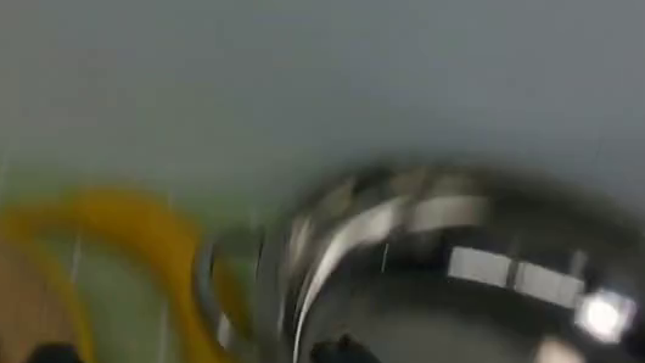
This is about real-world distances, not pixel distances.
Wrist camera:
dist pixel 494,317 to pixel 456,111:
10.9 centimeters.
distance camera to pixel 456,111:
54.4 centimeters.
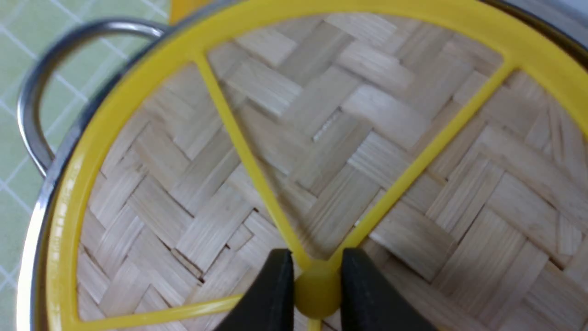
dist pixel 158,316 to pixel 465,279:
9.9 centimeters.
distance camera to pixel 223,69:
16.6 centimeters.
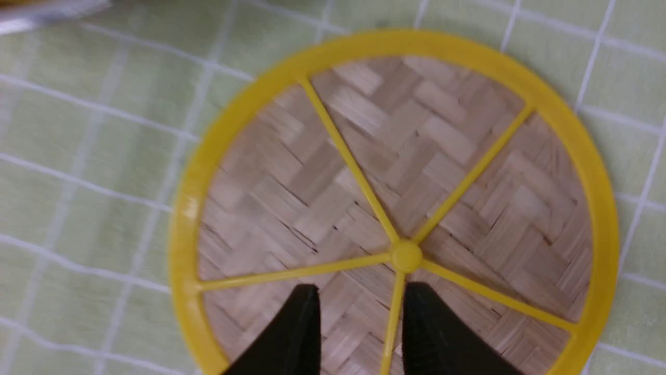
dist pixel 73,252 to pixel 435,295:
21.3 centimeters.
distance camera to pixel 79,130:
25.1 centimeters.
